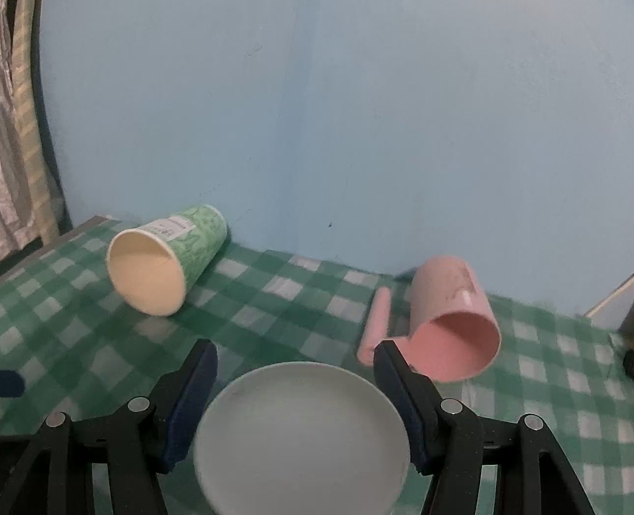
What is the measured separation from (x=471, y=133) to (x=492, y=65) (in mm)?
76

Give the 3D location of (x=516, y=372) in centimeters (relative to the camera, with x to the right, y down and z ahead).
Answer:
(18.9, 10.4, 22.5)

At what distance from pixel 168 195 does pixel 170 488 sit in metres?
0.355

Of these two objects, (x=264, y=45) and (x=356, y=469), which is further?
(x=264, y=45)

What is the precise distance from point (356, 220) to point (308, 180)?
0.068 m

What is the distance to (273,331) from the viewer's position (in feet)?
0.825

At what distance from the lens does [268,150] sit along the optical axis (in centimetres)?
31.4

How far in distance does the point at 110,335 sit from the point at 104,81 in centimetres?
37.4

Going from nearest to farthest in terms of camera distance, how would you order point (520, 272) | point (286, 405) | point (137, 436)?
point (137, 436) → point (286, 405) → point (520, 272)

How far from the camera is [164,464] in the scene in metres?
0.056

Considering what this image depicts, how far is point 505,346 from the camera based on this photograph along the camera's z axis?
0.837 feet

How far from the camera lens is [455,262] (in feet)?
0.815

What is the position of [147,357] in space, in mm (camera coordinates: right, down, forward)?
(-134, 79, 204)

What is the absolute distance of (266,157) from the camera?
0.318 meters

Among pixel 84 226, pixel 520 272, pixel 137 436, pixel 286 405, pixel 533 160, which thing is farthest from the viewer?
pixel 84 226

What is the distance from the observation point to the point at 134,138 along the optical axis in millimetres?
346

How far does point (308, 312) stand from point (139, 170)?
31.3 centimetres

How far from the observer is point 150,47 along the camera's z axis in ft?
0.910

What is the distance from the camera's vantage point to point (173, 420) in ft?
0.215

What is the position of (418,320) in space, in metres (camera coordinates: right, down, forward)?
(0.075, 0.045, 0.211)

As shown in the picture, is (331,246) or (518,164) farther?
(331,246)

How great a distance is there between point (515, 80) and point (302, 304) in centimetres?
31.0

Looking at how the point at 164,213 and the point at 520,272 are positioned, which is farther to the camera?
the point at 164,213
